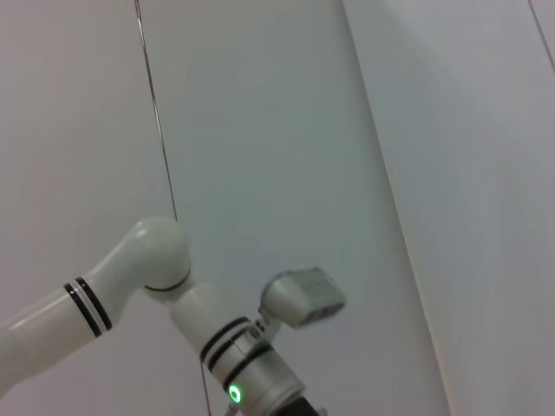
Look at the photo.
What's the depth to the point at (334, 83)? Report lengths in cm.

100.1 cm

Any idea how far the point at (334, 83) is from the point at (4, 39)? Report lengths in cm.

56.8 cm

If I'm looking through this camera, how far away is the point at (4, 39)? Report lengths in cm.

86.0 cm

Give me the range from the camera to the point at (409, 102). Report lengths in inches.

36.6 in

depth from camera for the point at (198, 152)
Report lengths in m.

0.897 m

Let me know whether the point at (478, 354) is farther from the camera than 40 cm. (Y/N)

Y

